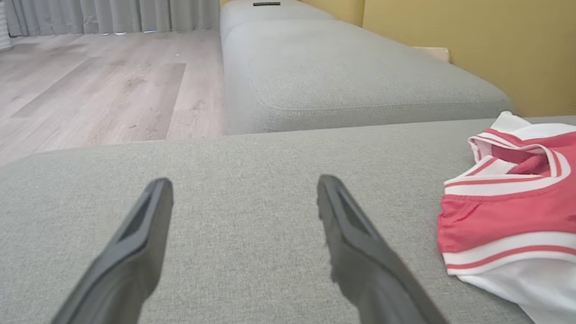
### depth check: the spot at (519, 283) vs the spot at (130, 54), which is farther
The spot at (130, 54) is the more distant one.

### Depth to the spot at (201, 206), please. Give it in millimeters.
Approximately 337 mm.

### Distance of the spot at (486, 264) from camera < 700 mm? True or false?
true

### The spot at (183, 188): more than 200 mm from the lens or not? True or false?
true

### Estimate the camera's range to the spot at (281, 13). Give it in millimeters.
About 1763 mm.

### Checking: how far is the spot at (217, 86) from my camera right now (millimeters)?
1950 mm from the camera.

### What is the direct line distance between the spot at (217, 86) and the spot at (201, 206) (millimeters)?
Best guess: 1702 mm.

